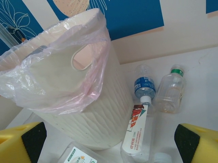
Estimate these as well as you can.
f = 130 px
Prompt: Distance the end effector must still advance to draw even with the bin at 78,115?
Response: 5.0 inches in the pointing direction.

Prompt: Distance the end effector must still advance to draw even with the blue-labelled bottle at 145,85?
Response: 11.0 inches in the pointing direction.

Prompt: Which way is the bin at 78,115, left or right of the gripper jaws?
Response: I'd say left.

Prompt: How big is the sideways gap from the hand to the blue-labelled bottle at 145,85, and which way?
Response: Looks like 4.1 inches to the right.

